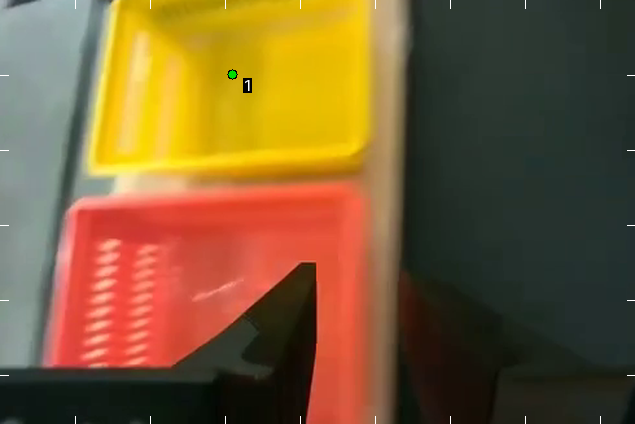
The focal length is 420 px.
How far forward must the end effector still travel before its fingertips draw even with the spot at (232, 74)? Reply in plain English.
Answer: Something like 209 mm.
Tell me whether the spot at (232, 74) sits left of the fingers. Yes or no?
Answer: Yes
